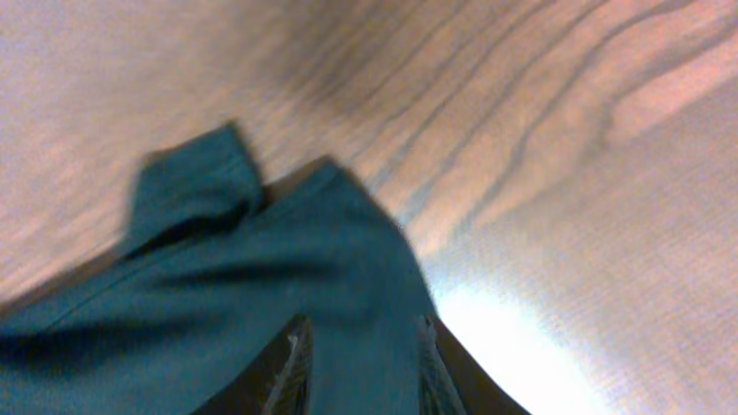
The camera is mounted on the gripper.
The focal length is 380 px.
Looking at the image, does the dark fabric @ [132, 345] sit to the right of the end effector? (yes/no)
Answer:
no
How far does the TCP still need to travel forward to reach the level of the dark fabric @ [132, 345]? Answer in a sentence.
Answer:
In the gripper's forward direction, the gap from the tips to the dark fabric @ [132, 345] measures 7 centimeters.
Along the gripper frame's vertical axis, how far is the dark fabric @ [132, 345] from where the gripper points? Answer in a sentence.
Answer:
The gripper's vertical error to the dark fabric @ [132, 345], expressed in its own frame, is 7 centimeters down.
